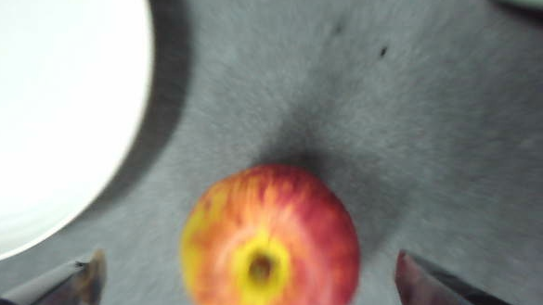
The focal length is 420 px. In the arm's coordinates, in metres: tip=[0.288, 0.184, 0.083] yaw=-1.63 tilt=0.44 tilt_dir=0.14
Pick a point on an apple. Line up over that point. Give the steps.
Apple: pixel (269, 256)
Spot straight below the gripper: (256, 256)
Offset right in the image ≈ 0.004 m
Offset up in the image ≈ 0.000 m
Image right, in the arm's axes = (cos(yaw), sin(yaw)) = (cos(-1.63), sin(-1.63)) = (-0.059, -0.998)
Image up, in the arm's axes = (-sin(yaw), cos(yaw)) = (0.998, -0.059)
Move = offset right * image right + offset up * image up = 0.004 * (-0.059, -0.998) + 0.000 * (0.998, -0.059) = (0.000, -0.004) m
Target = tip + move = (0.288, 0.184) + (0.000, -0.004) = (0.288, 0.180) m
Distance to move = sqrt(0.000^2 + (-0.004)^2) = 0.004 m
Lined up before the move (within 0.02 m)? 0.004 < 0.02, so yes
